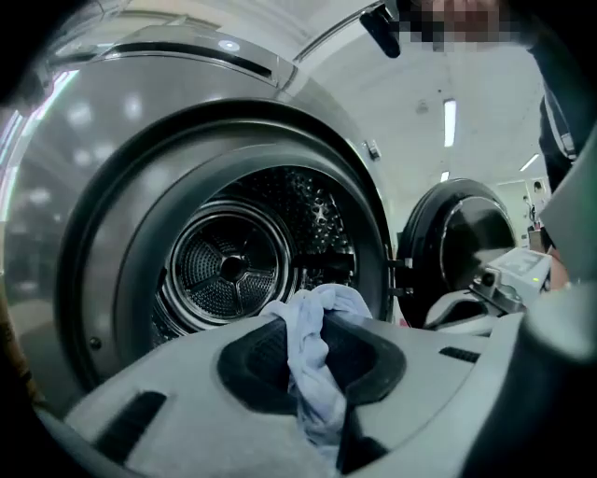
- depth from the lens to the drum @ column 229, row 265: 507 mm
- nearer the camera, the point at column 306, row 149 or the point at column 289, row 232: the point at column 306, row 149
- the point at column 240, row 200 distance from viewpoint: 523 mm
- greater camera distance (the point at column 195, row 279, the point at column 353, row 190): the point at column 195, row 279
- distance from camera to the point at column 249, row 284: 549 mm
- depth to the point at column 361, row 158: 221 mm
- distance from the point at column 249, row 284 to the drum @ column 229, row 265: 113 mm
